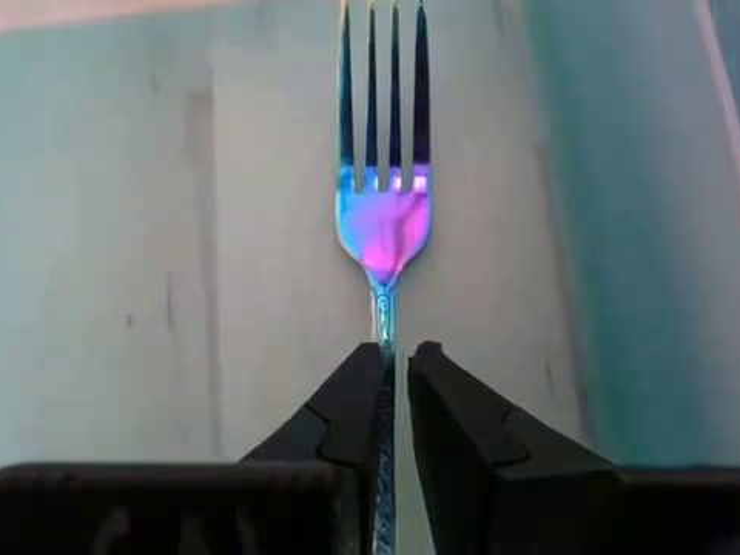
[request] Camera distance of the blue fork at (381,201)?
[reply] Roughly 12.7 cm from the viewpoint.
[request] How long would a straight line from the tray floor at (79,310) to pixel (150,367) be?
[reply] Around 2.6 cm, point to point.
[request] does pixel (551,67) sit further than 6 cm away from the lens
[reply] yes
